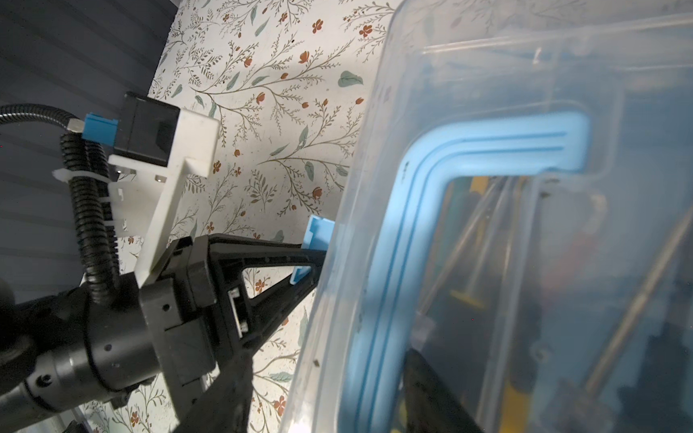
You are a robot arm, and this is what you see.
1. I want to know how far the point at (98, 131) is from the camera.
Approximately 128 mm.
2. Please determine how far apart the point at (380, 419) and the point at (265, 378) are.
Approximately 210 mm.
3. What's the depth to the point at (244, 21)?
Approximately 404 mm.
